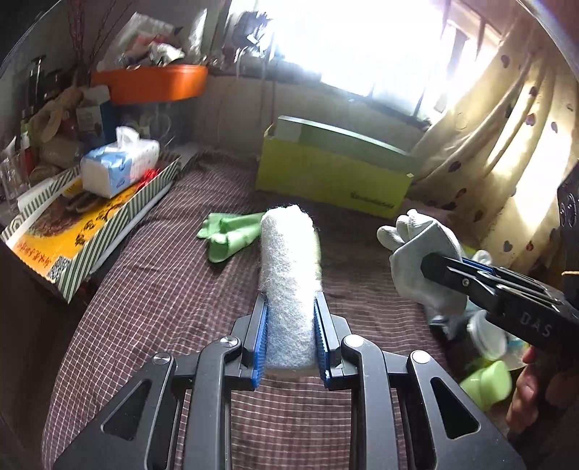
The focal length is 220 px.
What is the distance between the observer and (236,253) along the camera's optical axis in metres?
0.242

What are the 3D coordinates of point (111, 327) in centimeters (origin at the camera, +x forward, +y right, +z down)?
(14.3, -15.9, 7.6)

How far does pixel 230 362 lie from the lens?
72 mm

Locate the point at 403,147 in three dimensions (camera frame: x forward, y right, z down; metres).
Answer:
(0.520, 0.322, -0.266)

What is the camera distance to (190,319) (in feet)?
0.580

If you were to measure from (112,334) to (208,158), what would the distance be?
1.204 feet

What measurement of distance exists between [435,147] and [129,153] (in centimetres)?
71.3

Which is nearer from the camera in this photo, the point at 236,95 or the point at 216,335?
the point at 216,335

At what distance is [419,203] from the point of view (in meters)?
0.572

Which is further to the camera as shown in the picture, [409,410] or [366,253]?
[366,253]

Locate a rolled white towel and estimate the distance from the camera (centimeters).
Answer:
(290, 268), 11.8 centimeters

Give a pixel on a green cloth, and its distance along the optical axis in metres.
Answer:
(232,231), 0.251 metres

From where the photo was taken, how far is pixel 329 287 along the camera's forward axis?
0.248 metres

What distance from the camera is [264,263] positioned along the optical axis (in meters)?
0.125

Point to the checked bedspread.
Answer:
(163, 289)

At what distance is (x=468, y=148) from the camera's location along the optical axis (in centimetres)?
41.2

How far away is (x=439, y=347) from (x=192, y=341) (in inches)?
10.88

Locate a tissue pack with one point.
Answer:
[119,170]

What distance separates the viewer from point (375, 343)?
0.203m

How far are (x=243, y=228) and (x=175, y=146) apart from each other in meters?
0.378

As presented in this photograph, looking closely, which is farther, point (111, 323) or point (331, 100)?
point (331, 100)

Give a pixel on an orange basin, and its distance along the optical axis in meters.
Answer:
(148, 83), 0.288 meters
